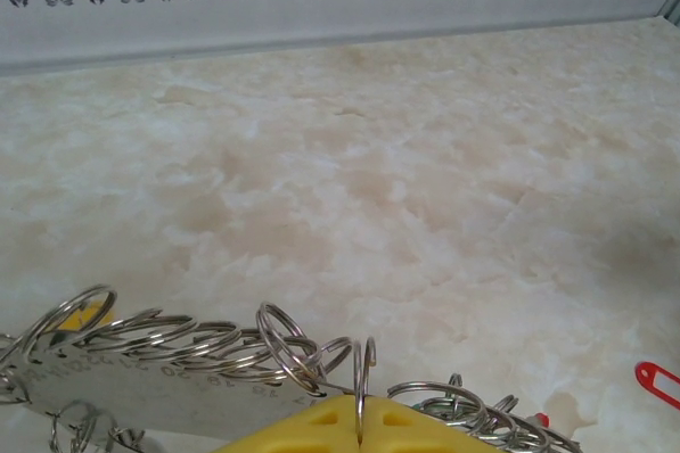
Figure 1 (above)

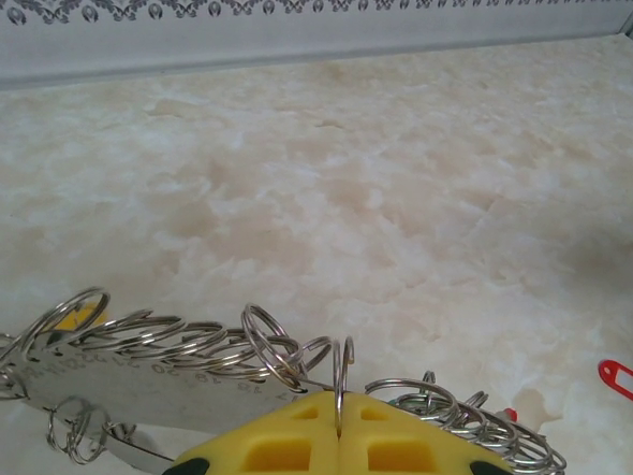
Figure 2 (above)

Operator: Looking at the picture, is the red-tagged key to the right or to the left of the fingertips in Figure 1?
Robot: right
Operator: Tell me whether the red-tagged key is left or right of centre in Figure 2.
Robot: right
